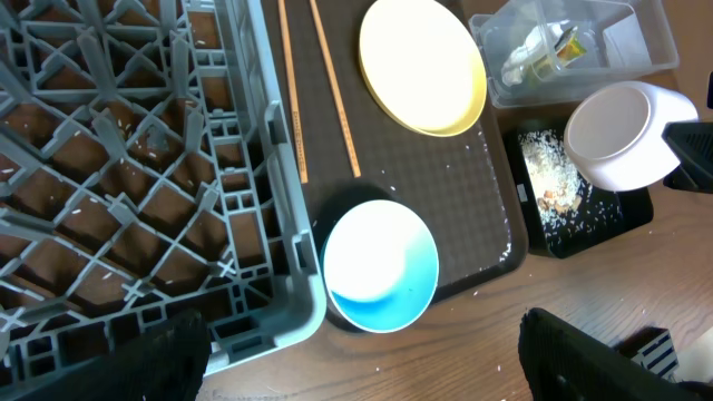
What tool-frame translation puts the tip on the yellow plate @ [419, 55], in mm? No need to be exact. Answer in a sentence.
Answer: To bring the fingertips to the yellow plate, the gripper must move 75 millimeters to the right, 37 millimeters up and 416 millimeters forward.
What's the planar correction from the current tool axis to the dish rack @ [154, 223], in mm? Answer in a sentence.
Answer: The alignment correction needed for the dish rack @ [154, 223] in the gripper's own frame is 167 millimeters to the left and 73 millimeters down.
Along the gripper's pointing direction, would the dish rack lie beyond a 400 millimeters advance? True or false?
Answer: false
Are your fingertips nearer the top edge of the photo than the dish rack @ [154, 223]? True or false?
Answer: False.
